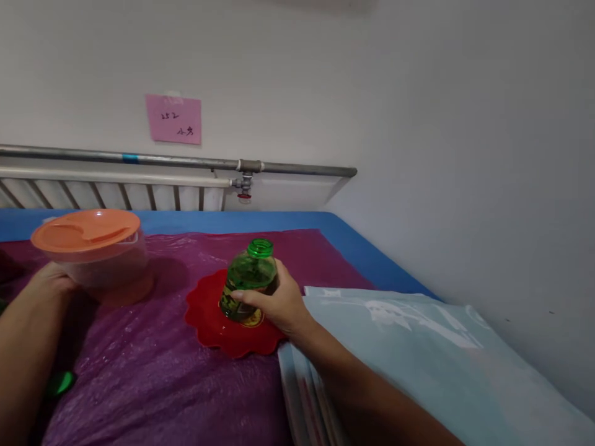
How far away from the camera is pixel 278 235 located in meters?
0.631

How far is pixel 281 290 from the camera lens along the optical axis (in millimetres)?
266

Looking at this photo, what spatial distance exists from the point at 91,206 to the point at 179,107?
1.698 feet

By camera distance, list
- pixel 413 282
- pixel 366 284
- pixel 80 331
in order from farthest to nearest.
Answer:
pixel 413 282 > pixel 366 284 > pixel 80 331

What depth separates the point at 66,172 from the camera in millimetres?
393

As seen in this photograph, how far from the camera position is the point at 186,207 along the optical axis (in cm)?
65.4

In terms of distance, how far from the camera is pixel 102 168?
1.416 feet

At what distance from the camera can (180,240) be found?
0.469 metres

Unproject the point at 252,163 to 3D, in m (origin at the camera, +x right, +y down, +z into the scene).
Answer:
(-0.135, -0.246, 0.602)

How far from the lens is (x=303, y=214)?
0.857 meters

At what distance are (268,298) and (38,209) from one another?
89.3 centimetres

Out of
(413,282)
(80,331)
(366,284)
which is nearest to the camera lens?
(80,331)

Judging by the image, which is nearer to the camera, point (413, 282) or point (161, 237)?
point (161, 237)

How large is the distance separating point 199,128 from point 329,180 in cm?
53.3

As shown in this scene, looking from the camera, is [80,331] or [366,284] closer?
[80,331]

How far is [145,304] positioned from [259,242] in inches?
11.69

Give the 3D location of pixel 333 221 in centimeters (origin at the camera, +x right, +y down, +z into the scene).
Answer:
(13.3, -0.7, 84.0)

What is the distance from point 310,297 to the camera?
0.415 meters

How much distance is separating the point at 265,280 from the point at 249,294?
3.0 centimetres

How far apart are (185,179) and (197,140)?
15.8 cm

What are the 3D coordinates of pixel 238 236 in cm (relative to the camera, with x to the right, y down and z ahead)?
(-16.4, 5.4, 54.5)

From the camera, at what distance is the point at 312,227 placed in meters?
0.744

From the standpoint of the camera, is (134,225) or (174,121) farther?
(174,121)
